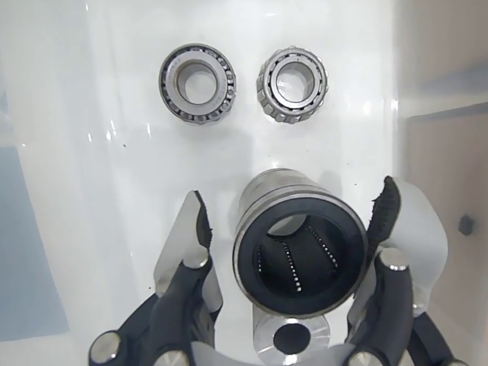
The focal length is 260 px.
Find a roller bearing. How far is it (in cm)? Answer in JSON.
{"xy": [188, 55], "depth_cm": 12.6}
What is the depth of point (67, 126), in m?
0.14
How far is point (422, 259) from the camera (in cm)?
8.8
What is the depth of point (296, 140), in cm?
15.4
